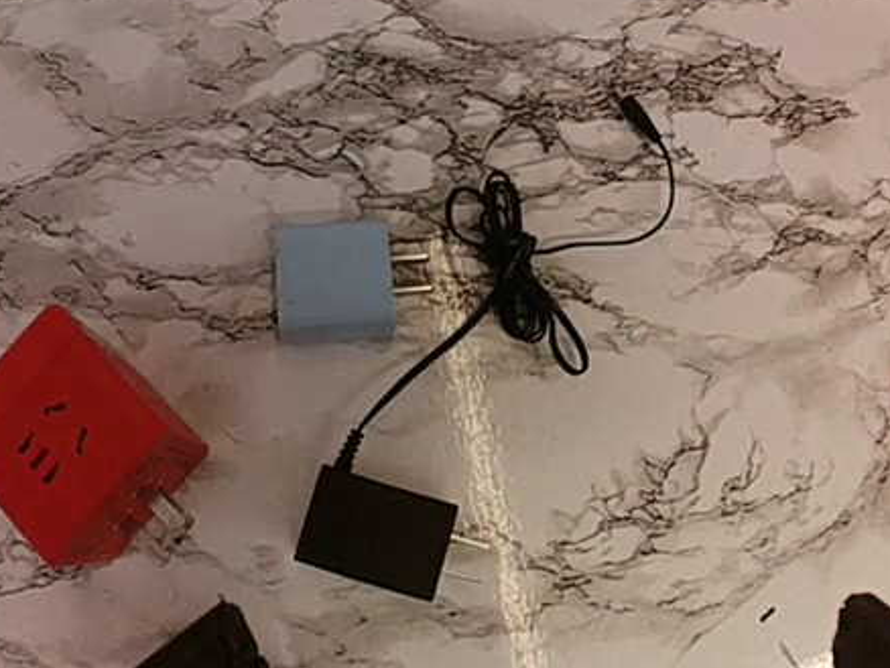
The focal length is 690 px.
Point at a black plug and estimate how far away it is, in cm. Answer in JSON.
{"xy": [374, 532], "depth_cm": 21.4}
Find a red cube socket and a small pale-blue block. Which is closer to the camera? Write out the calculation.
Red cube socket: at (72, 441), depth ≈ 16.7 cm
Small pale-blue block: at (334, 266), depth ≈ 23.6 cm
Comparison: 16.7 < 23.6
Closer: red cube socket
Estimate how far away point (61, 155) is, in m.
0.249
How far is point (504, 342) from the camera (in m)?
0.270
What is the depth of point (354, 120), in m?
0.286
